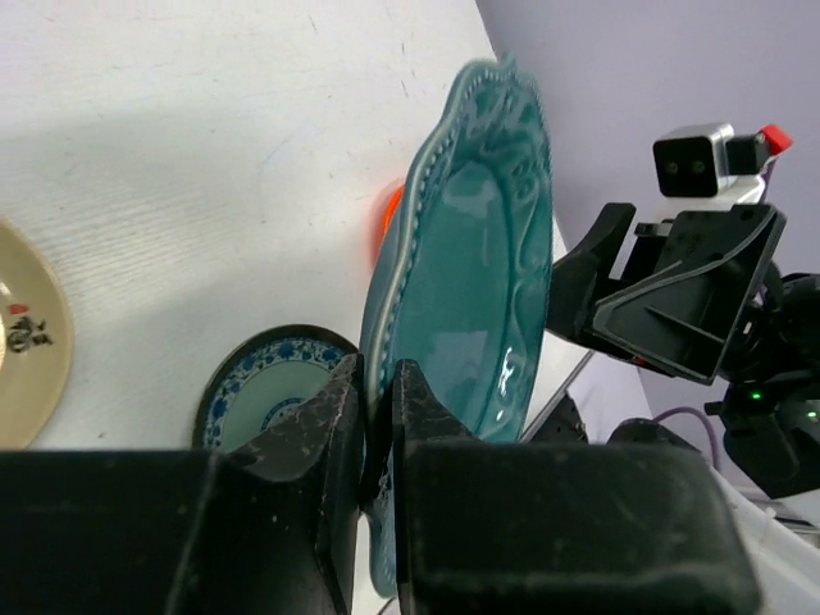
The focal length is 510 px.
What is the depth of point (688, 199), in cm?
32.2
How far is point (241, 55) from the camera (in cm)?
36.1
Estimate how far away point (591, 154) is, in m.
0.636
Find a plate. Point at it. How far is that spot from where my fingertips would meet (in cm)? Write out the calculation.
Where the fingertips would meet: pixel (382, 369), depth: about 14.9 cm
Plate: pixel (35, 319), depth: about 25.0 cm
Ahead = object depth - fingertip depth = 25.0 - 14.9 = 10.1 cm
Right of the fingertips: about -17.8 cm
Down from the fingertips: about -1.3 cm
Straight-line distance = sqrt(ahead^2 + right^2 + down^2) = sqrt(10.1^2 + (-17.8)^2 + (-1.3)^2) = 20.5 cm
